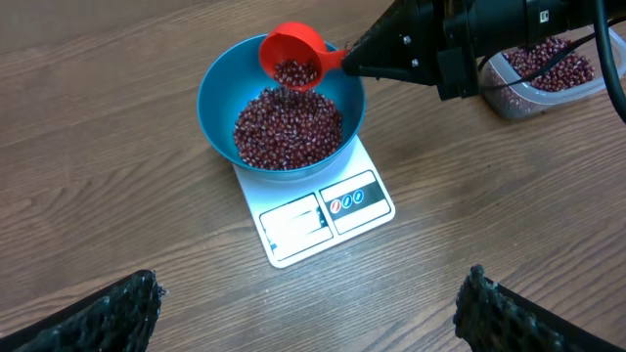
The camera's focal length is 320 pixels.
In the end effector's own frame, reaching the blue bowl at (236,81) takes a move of 8.9 centimetres to the left, 1.1 centimetres up and 30.1 centimetres forward.
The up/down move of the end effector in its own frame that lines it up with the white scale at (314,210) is 11.9 centimetres down.
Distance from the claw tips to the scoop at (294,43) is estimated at 23.8 centimetres.
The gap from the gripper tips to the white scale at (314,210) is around 26.2 centimetres.
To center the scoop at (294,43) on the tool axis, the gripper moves 1.7 centimetres to the left and 5.5 centimetres up.
